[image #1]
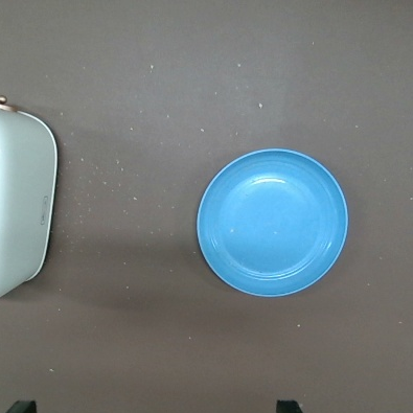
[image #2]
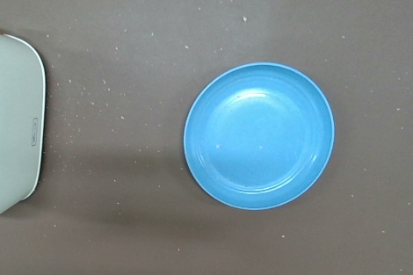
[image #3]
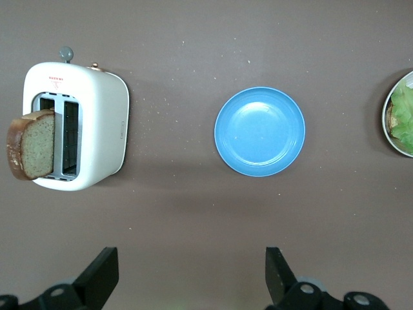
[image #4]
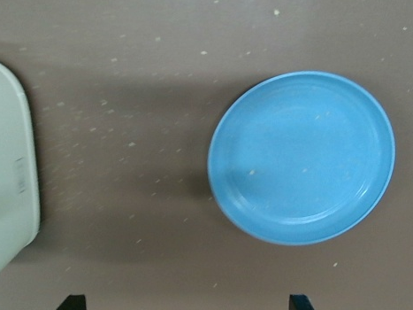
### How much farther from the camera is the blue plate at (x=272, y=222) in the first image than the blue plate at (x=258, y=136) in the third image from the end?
8.1 cm

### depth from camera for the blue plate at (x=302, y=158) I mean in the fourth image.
38.4 cm

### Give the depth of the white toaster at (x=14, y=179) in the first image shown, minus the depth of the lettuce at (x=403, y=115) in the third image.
-9.6 cm

